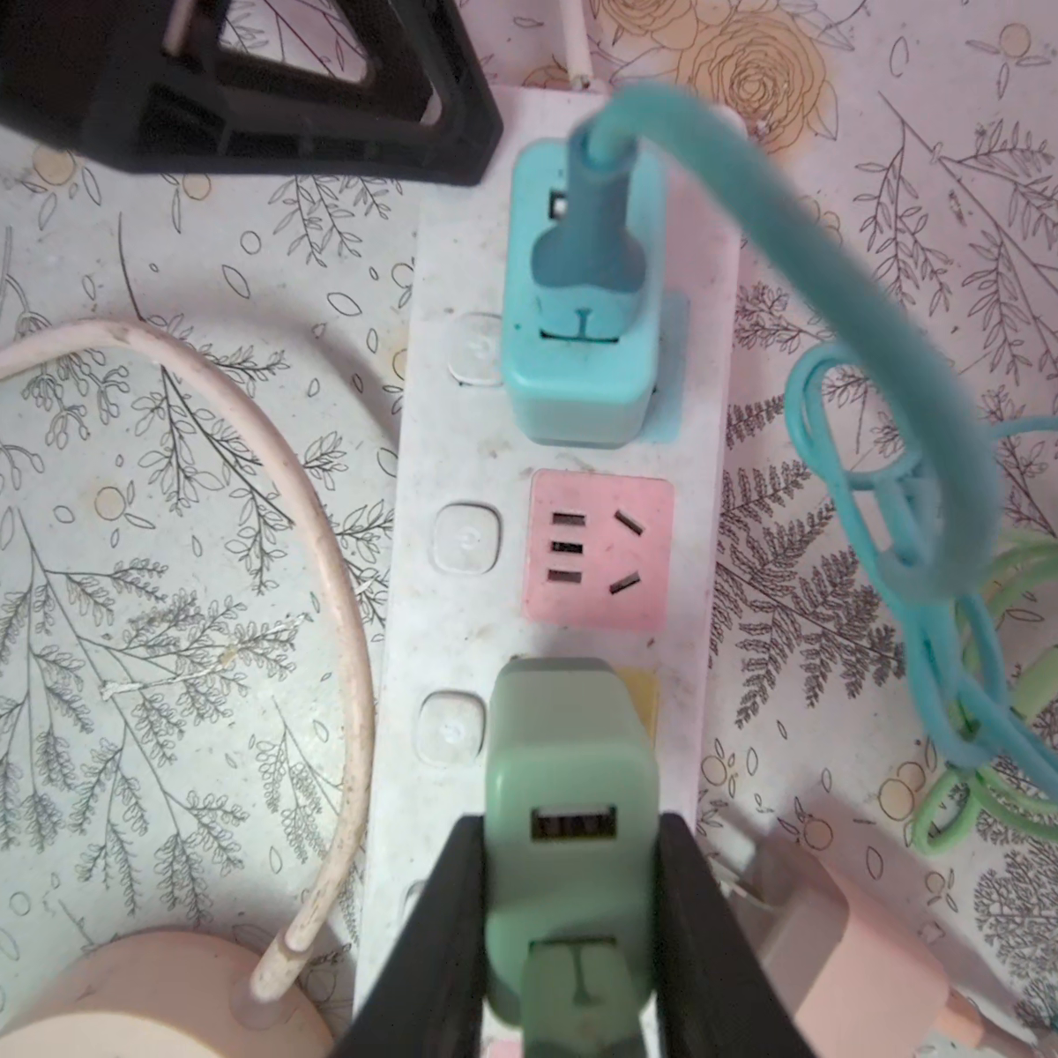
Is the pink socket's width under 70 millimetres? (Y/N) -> Y
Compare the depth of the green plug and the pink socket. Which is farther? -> The pink socket
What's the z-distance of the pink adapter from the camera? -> Roughly 143 millimetres
